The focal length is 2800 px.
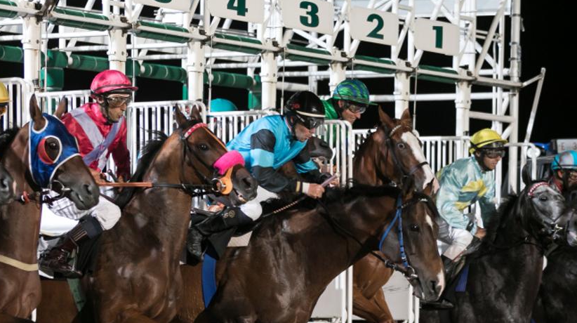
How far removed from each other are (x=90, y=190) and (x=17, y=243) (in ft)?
2.39

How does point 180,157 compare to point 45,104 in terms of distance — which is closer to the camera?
point 180,157

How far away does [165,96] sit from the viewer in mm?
33924

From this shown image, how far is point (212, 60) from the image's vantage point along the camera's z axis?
89.7 feet

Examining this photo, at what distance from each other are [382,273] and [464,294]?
38.6 inches

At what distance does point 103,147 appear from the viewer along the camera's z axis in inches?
677

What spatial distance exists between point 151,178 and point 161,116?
11456 millimetres

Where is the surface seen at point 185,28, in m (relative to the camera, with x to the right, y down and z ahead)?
(-0.89, -1.15, 24.13)

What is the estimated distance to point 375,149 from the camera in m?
19.6

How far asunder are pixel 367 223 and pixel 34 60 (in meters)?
4.46

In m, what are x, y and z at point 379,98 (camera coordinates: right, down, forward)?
(0.91, -0.63, 28.01)

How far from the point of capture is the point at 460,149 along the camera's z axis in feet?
79.5

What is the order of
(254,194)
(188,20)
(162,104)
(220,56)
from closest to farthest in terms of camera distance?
(254,194)
(162,104)
(188,20)
(220,56)

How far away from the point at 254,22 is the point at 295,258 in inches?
282

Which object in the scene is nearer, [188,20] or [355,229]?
[355,229]

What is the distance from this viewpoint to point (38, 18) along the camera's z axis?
21.5m

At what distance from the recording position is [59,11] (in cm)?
2247

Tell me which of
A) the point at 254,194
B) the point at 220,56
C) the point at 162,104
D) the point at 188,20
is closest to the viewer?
the point at 254,194

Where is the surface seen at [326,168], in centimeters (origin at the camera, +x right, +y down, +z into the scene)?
(27, 5, 1989)

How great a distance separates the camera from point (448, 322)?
68.0 feet

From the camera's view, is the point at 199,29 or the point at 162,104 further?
the point at 199,29

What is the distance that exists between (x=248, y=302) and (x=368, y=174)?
2379mm

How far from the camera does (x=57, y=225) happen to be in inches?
716
